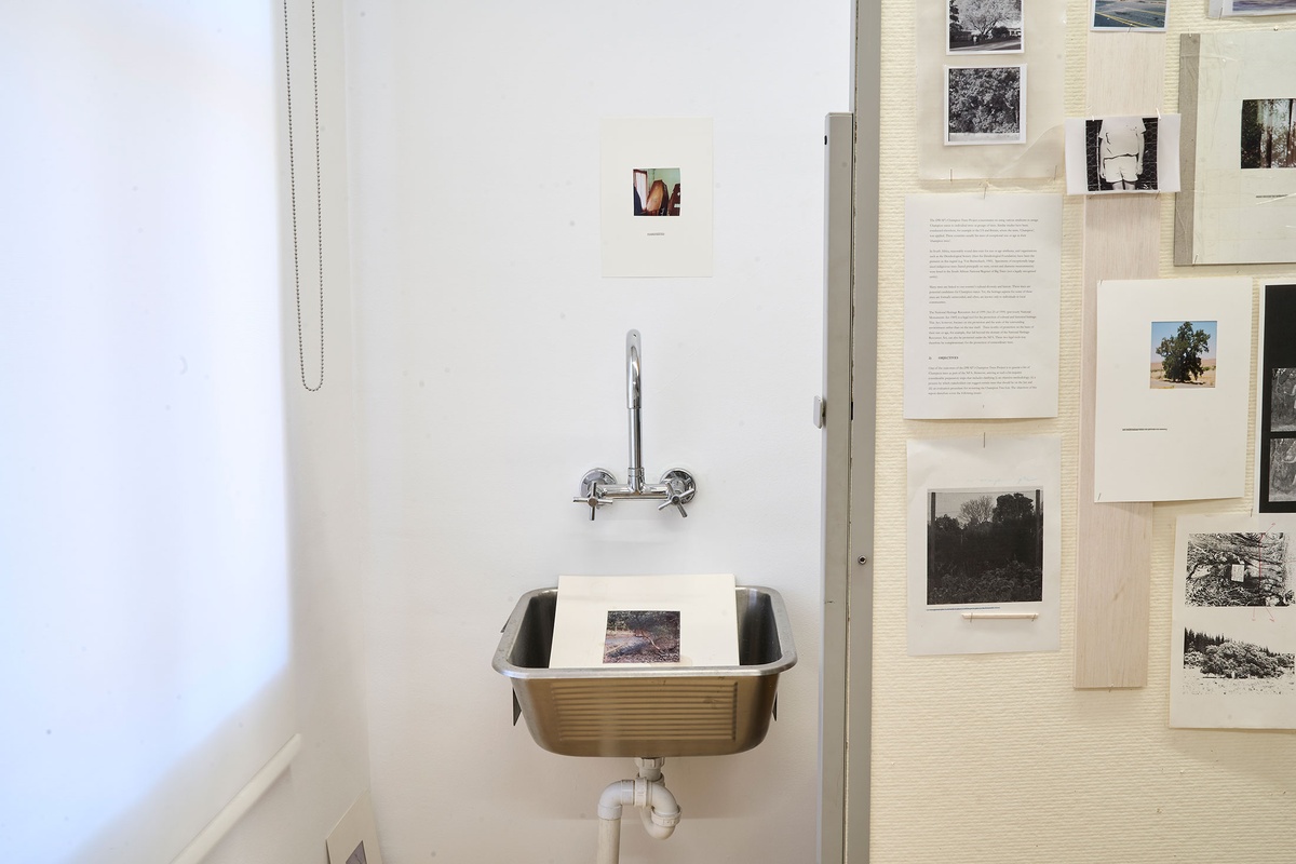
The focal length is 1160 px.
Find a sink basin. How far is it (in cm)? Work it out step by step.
Position in the image: (647, 689)
Opposite edges: (514, 692), (777, 684)
Size in pixels = sqrt((777 - 514)^2 + (692 - 684)^2) = 263 px
Physical size: about 43.4 cm
Depth = focal length * physical size / size in pixels = 1160 * 43.4 / 263 = 191.4 cm
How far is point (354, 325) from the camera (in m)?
2.201
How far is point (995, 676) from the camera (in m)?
1.306
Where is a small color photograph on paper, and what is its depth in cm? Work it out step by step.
Position in the image: (642, 636)
Opposite edges: (603, 640), (678, 635)
Size in pixels = sqrt((678 - 603)^2 + (640 - 635)^2) = 75 px
Physical size: about 13.6 cm
Depth = focal length * physical size / size in pixels = 1160 * 13.6 / 75 = 210.3 cm
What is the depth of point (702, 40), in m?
2.121
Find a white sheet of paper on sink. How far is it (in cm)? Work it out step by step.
Position in the image: (644, 621)
Opposite edges: (553, 624), (737, 618)
Size in pixels = sqrt((737 - 553)^2 + (624 - 618)^2) = 184 px
Physical size: about 33.4 cm
Depth = focal length * physical size / size in pixels = 1160 * 33.4 / 184 = 210.6 cm
